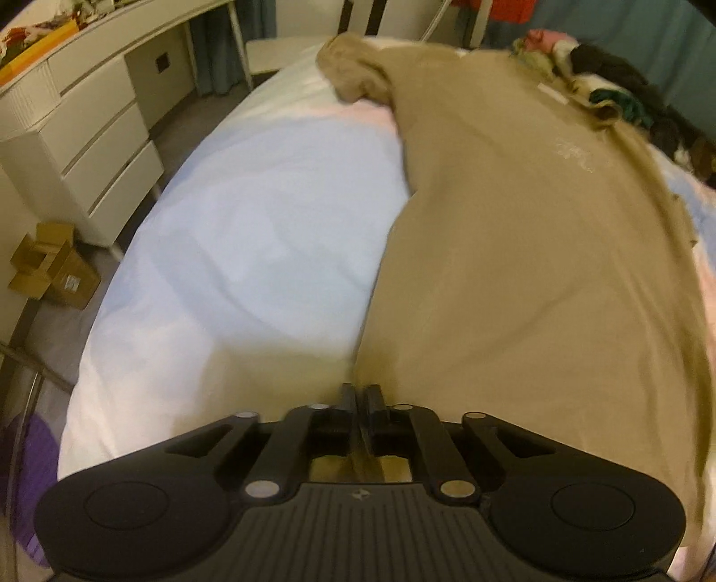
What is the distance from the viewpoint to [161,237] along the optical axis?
0.28m

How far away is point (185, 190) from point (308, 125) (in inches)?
6.31

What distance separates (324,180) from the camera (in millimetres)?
314

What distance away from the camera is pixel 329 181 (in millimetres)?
314

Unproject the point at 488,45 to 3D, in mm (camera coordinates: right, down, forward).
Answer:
(546, -1119, 1026)

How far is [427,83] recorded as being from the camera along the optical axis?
0.38 metres

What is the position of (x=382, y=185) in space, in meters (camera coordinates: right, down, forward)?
(0.022, -0.121, 0.318)

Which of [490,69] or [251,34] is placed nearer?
[490,69]

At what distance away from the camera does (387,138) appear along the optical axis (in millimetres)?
351

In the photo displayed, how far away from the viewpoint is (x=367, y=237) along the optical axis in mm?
290

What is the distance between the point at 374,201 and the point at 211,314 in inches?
7.06

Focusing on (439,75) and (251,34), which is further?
(251,34)

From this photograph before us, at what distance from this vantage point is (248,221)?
28.8 centimetres

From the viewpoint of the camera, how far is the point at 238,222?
0.29 metres

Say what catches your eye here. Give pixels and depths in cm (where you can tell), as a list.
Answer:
- pastel bedspread [260,233]: 28.3 cm
- cardboard box [49,269]
- white dresser [90,112]
- tan T-shirt [515,251]

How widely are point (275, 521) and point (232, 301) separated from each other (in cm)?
22.4

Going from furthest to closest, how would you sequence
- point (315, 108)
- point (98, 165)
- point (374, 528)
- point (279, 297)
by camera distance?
point (98, 165)
point (315, 108)
point (279, 297)
point (374, 528)

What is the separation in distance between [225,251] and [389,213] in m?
0.15
